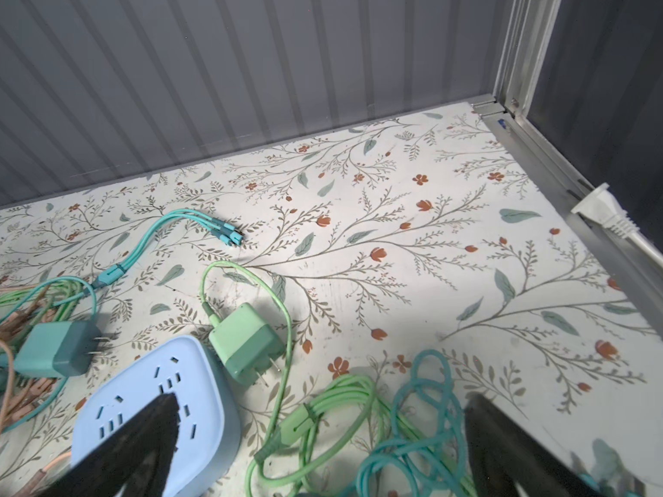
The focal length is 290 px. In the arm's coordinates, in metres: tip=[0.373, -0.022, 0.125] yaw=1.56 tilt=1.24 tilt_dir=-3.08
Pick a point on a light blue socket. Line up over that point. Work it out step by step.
Light blue socket: pixel (199, 395)
Spot straight below the gripper: (354, 471)
Error right in the image ≈ -0.096 m
Error up in the image ≈ 0.037 m
Image right, in the arm's axes = (cos(yaw), sin(yaw)) = (cos(1.56), sin(1.56)) = (0.011, 1.000)
Image up, in the arm's axes = (-sin(yaw), cos(yaw)) = (-1.000, 0.011)
Move = error right · image right + error up · image up = -0.096 · (0.011, 1.000) + 0.037 · (-1.000, 0.011) = (-0.038, -0.096) m
Goal = tip + move = (0.373, -0.022) + (-0.038, -0.096) = (0.335, -0.118) m
Length of the move = √((-0.038)² + (-0.096)²) = 0.103 m
Already lined up (within 0.02 m)? 0.103 ≥ 0.02, so no
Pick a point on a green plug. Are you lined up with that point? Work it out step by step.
Green plug: pixel (244, 341)
Spot straight below the gripper: (354, 471)
Error right in the image ≈ -0.073 m
Error up in the image ≈ 0.072 m
Image right, in the arm's axes = (cos(yaw), sin(yaw)) = (cos(1.56), sin(1.56)) = (0.011, 1.000)
Image up, in the arm's axes = (-sin(yaw), cos(yaw)) = (-1.000, 0.011)
Move = error right · image right + error up · image up = -0.073 · (0.011, 1.000) + 0.072 · (-1.000, 0.011) = (-0.073, -0.072) m
Goal = tip + move = (0.373, -0.022) + (-0.073, -0.072) = (0.300, -0.094) m
Length of the move = √((-0.073)² + (-0.072)²) = 0.103 m
Lined up (within 0.02 m)? 0.103 ≥ 0.02, so no
